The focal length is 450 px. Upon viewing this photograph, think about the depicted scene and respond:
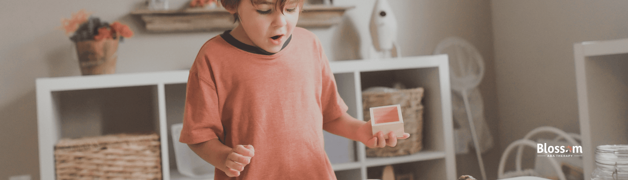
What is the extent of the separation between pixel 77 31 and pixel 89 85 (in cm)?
26

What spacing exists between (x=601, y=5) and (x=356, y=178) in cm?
114

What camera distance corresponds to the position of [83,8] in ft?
6.23

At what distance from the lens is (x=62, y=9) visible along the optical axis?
6.16 feet

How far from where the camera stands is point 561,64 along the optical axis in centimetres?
188

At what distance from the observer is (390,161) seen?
182cm

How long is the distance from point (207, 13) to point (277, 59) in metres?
1.28

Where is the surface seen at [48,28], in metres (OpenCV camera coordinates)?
(-1.11, -0.26, 1.87)

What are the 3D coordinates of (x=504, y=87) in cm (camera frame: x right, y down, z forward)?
(97, -1, 228)

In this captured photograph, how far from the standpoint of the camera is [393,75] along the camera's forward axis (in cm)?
220

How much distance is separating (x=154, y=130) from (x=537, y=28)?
1745mm

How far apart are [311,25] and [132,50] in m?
0.80

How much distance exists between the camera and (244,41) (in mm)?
753

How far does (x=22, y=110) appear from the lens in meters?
1.86

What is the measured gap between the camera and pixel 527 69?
209 cm

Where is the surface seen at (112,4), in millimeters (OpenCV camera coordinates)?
(-861, -366, 1918)

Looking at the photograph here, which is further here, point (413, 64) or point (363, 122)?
point (413, 64)

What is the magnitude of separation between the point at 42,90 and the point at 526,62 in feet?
6.57

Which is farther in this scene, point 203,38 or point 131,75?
point 203,38

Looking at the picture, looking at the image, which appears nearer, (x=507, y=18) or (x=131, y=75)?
(x=131, y=75)

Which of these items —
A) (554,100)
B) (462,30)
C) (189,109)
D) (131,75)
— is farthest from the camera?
(462,30)

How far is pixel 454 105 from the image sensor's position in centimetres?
221

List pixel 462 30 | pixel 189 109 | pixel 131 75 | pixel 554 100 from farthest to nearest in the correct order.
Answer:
pixel 462 30
pixel 554 100
pixel 131 75
pixel 189 109
